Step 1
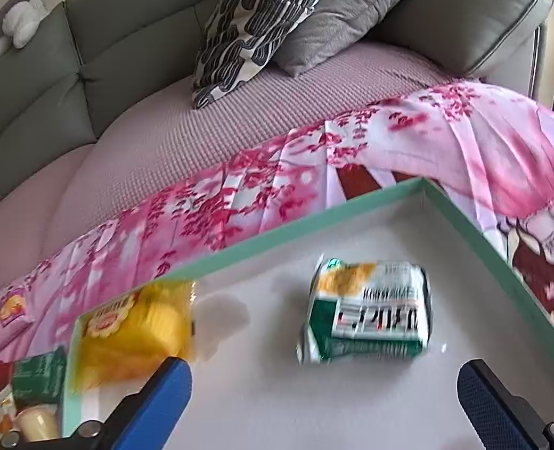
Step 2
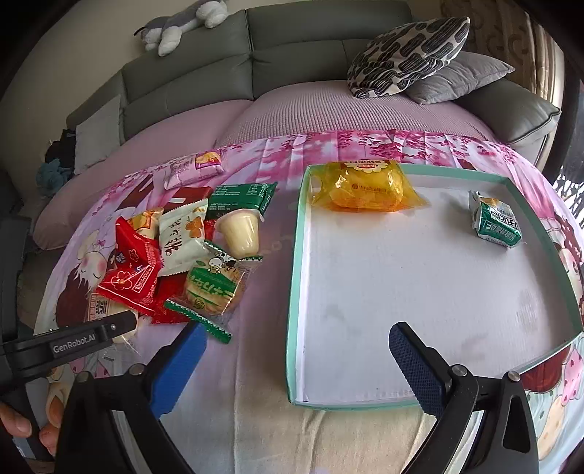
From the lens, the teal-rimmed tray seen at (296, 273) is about 15.8 centimeters away.
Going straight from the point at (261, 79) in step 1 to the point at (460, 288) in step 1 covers 44.8 centimeters.
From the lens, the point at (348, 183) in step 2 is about 19.4 centimeters away.
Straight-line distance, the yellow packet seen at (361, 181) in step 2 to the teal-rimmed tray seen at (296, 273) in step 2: 10.5 centimeters.
